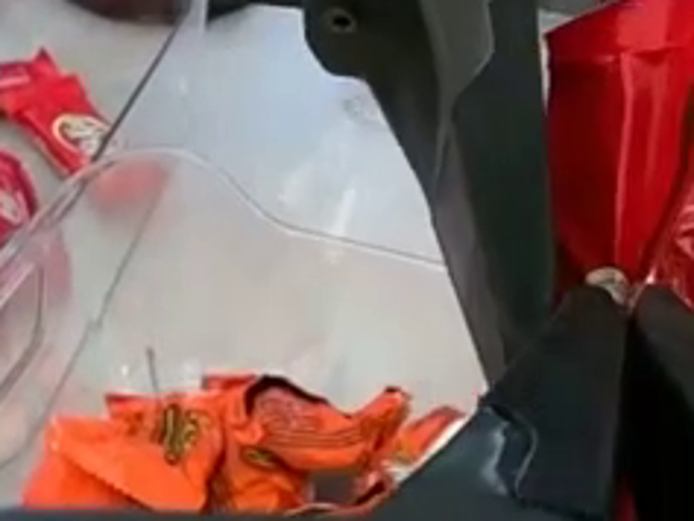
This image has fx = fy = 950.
What's the z-distance of the point at <654, 39> from the camera in cm?

11.4cm

How much more depth does the point at <209, 57> have than the point at <458, 332> in cm?

12.6cm

Please determine whether the point at <496, 326> is closer to the camera than the point at <446, 376>.

Yes

Find the distance between the point at <399, 273> and the camera. (Unit: cm)

43.0cm

What's the camera's distance to the point at <387, 431> in cm?

33.1cm

distance the point at <458, 332> and the point at <446, 376>
(Unit: cm)

2.4cm

